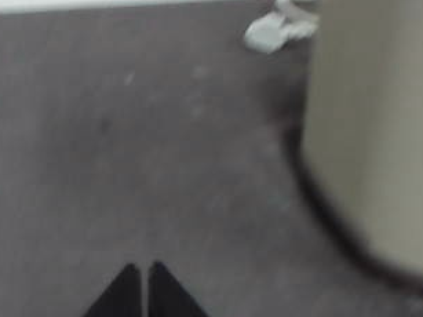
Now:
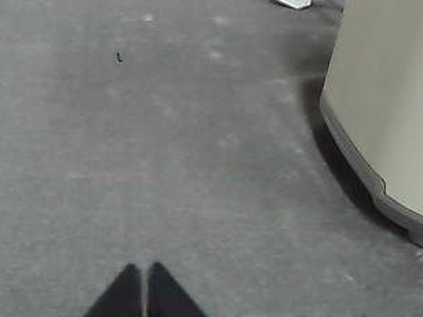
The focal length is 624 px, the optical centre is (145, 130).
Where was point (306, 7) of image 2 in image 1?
[280, 50]
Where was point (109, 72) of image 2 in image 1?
[97, 142]
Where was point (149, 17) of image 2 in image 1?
[129, 77]
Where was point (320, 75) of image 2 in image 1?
[299, 123]
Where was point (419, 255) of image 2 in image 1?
[411, 304]
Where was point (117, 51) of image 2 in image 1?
[102, 119]
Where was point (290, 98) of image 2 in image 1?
[273, 149]
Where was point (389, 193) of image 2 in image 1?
[373, 246]
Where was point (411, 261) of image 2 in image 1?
[403, 311]
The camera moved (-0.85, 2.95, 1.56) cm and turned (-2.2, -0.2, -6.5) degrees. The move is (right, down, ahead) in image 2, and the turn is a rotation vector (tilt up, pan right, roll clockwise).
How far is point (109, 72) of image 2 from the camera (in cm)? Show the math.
In image 1: (97, 142)
Lens distortion: small
With the camera's turn undone = (97, 142) rotated by (2.2, 0.2, 6.5) degrees = (99, 113)
Shift in y = 113 - 72 = 41 px
Pixels from centre = 113 - 130 = -17 px
Depth = (focal length * move down - pixels from centre * move ahead) / shift = (624 * 2.95 - (-17) * 1.56) / 41 = (1840.8 - (-26.52)) / 41 = 1867.32 / 41 = 45.5 cm
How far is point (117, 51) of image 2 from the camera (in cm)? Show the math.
In image 1: (102, 119)
Lens distortion: small
With the camera's turn undone = (102, 119) rotated by (2.2, 0.2, 6.5) degrees = (107, 90)
Shift in y = 90 - 51 = 39 px
Pixels from centre = 90 - 130 = -40 px
Depth = (focal length * move down - pixels from centre * move ahead) / shift = (624 * 2.95 - (-40) * 1.56) / 39 = (1840.8 - (-62.4)) / 39 = 1903.2 / 39 = 48.8 cm
